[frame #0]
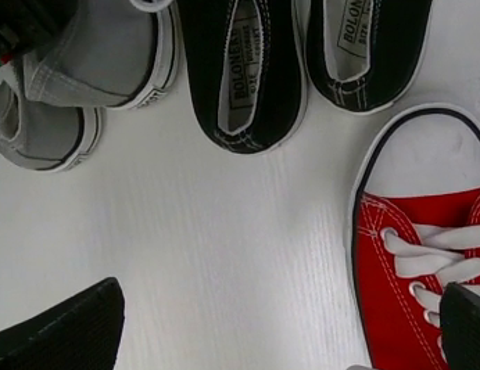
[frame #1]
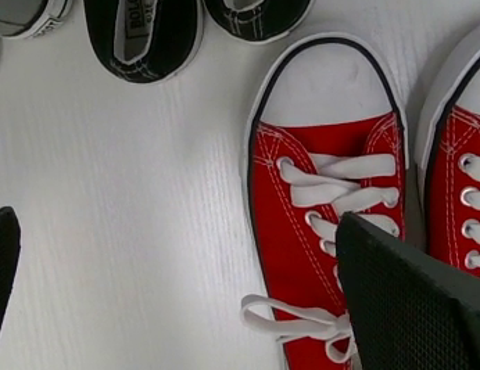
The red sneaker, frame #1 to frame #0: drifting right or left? right
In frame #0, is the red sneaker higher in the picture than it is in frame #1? no
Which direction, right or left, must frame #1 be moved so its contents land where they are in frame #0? right
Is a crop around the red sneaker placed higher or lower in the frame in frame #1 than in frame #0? higher
